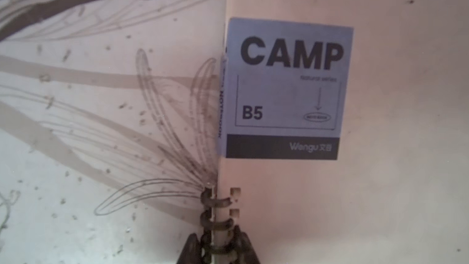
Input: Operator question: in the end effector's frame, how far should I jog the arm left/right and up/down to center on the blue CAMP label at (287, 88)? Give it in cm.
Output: You'd move 3.1 cm to the right and 6.1 cm up.
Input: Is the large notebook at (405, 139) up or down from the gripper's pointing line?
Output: In gripper coordinates, the vertical direction toward the large notebook at (405, 139) is up.
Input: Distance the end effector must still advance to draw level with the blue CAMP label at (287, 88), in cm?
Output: 2.9 cm ahead.
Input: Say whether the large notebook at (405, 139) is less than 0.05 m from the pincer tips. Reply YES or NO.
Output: NO
